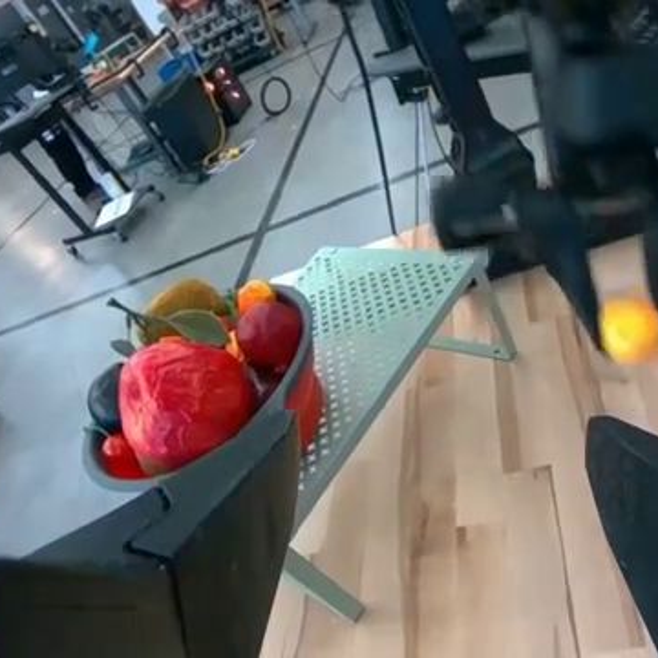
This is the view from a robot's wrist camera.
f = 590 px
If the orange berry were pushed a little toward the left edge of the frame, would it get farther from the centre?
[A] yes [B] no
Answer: B
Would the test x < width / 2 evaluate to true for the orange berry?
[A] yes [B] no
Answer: B
